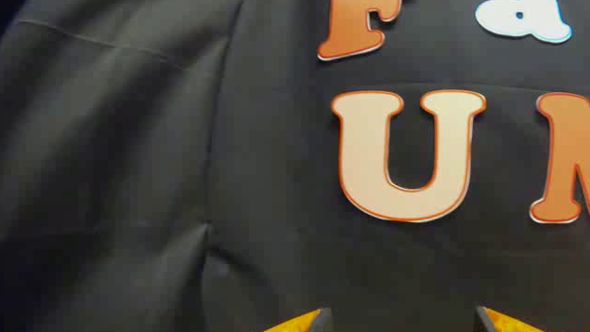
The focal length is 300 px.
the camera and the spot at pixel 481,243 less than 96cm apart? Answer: yes
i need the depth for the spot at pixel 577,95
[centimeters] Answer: 42cm
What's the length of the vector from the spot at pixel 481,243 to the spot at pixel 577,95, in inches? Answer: 18in
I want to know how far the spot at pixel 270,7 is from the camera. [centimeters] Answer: 72cm
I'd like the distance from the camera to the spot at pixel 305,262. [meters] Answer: 0.67m
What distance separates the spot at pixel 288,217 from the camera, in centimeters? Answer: 68cm
